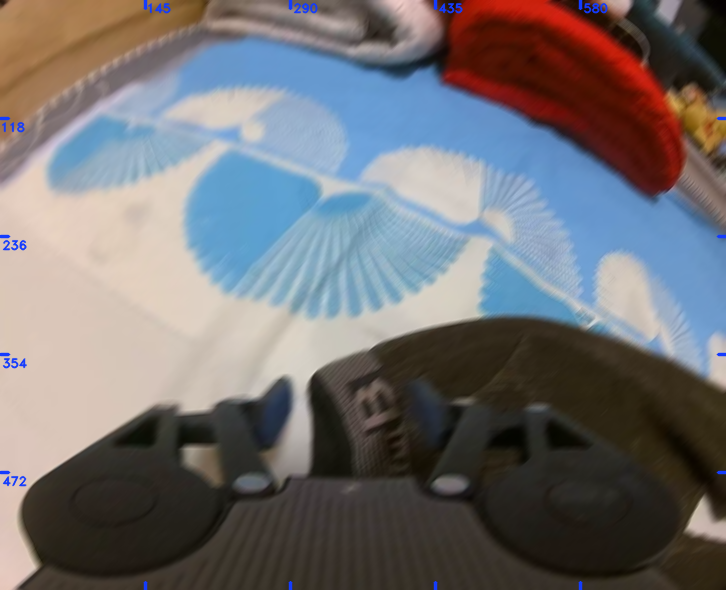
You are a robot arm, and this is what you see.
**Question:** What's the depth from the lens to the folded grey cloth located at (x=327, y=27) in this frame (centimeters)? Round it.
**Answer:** About 46 centimetres from the camera.

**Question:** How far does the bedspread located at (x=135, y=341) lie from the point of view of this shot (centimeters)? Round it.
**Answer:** Looks like 22 centimetres.

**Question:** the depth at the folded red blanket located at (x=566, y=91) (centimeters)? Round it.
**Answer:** Somewhere near 42 centimetres.

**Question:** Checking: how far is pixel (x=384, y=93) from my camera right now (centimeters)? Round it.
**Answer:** It's roughly 44 centimetres from the lens.

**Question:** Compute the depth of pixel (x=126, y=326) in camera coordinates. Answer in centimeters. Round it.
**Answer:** The camera is 22 centimetres from pixel (x=126, y=326).

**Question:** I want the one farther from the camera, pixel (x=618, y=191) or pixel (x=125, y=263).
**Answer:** Pixel (x=618, y=191), it's more distant.

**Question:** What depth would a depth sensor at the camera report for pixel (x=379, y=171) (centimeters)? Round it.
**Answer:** Estimated at 33 centimetres.

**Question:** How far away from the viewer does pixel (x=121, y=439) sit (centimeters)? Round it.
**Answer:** Depth: 7 centimetres.

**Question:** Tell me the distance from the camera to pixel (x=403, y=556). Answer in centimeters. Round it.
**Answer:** Roughly 4 centimetres from the viewpoint.

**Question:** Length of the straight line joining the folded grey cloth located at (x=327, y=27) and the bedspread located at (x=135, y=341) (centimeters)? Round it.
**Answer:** Roughly 59 centimetres in a straight line.

